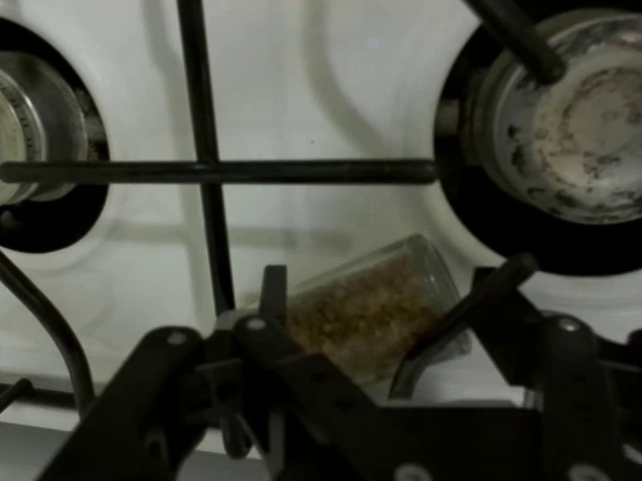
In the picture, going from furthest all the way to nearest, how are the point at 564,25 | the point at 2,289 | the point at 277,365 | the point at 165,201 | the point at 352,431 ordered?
the point at 2,289
the point at 165,201
the point at 564,25
the point at 277,365
the point at 352,431

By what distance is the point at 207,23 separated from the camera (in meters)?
0.172

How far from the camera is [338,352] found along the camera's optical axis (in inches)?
6.10

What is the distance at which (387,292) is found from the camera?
159 mm

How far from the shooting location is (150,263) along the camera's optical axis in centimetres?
21.2

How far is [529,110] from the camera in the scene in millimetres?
148

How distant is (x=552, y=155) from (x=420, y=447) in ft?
0.356

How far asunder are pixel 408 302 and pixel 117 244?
0.429 feet

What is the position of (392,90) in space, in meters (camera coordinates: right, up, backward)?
(0.024, 0.051, -0.170)

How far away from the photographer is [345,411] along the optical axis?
0.085m

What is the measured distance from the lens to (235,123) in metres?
0.183

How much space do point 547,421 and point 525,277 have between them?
56mm

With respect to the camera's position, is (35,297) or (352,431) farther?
(35,297)

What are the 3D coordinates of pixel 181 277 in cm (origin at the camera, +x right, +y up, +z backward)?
(-6.1, -1.6, -21.2)

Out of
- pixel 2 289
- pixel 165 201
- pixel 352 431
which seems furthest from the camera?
pixel 2 289

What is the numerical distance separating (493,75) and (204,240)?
0.410 ft

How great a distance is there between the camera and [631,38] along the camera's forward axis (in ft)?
0.454

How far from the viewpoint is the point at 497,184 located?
17.7cm

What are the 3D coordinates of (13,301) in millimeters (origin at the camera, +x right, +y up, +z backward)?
(-153, -31, -235)

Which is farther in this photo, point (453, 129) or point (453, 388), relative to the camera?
point (453, 388)

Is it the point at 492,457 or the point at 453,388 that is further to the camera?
the point at 453,388

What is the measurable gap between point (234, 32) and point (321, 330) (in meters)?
0.108

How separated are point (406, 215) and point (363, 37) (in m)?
0.064
